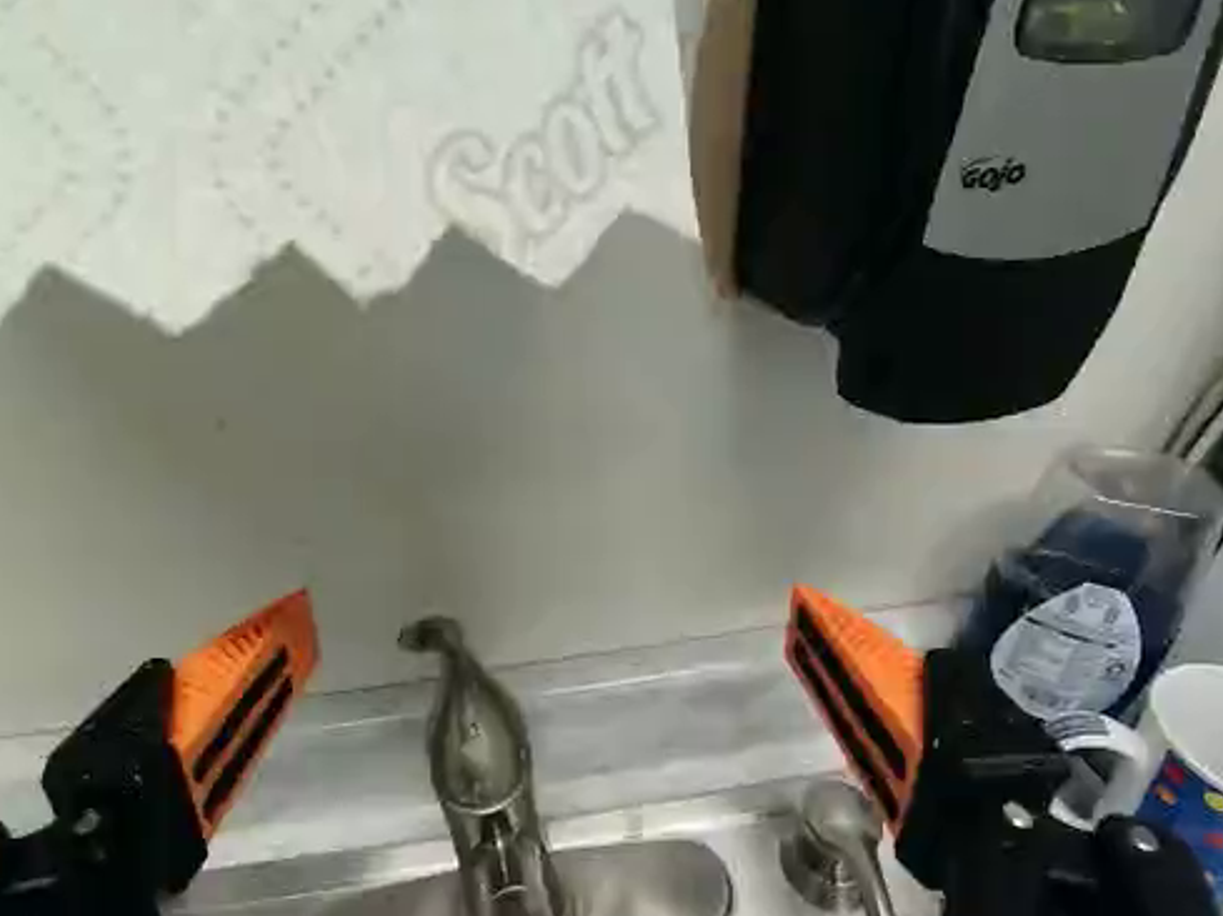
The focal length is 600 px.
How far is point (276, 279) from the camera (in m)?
0.260
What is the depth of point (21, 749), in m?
0.381
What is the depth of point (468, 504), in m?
0.335
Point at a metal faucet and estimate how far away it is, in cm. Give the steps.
Position in the image: (481, 764)
Edges: (452, 838), (538, 821)
Apparent size = sqrt((538 - 452)**2 + (838 - 821)**2) = 88 px
Actual size ~ 4.2 cm
Distance = focal length * actual size / apparent size = 600 * 4.2 / 88 = 28.6 cm
